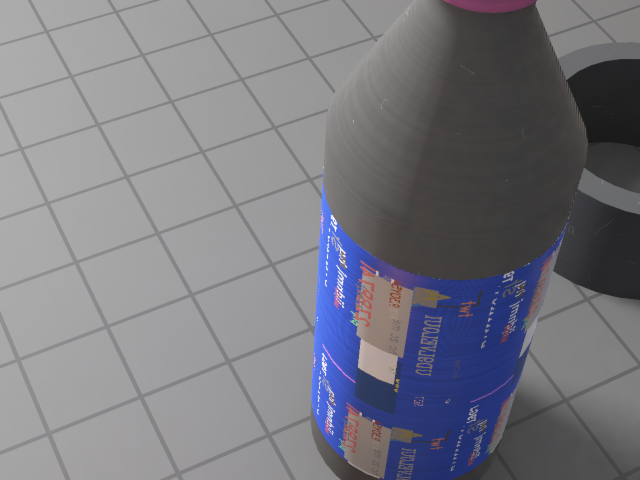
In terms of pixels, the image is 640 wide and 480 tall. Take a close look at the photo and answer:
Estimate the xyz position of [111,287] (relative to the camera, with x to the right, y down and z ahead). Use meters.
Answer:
(-0.080, 0.018, 0.444)

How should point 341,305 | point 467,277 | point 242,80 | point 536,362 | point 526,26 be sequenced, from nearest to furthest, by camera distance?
point 526,26
point 467,277
point 341,305
point 536,362
point 242,80

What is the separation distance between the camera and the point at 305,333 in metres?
0.433

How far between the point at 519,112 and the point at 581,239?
176mm

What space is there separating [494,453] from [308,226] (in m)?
0.125

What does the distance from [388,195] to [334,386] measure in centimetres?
9.7

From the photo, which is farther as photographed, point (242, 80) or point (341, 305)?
point (242, 80)

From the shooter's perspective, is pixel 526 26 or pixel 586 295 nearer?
pixel 526 26

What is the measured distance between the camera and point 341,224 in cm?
30.3

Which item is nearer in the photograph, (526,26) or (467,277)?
(526,26)

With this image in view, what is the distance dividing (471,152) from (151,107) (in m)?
0.265

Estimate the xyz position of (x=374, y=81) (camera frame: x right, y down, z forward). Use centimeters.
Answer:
(1.3, -3.9, 28.0)

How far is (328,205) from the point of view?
30.9 cm

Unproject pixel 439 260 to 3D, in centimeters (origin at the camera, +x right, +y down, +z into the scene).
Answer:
(3.0, 0.5, 28.9)

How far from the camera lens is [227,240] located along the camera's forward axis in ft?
1.513

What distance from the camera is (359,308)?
31.8 centimetres

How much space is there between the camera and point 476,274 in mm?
293

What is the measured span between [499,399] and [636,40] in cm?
26.1

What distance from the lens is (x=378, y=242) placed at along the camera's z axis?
0.293m

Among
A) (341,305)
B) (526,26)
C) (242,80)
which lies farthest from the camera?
(242,80)

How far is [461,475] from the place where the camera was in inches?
14.99

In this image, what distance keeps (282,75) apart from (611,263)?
6.95 inches

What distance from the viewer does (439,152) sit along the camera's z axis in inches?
10.70
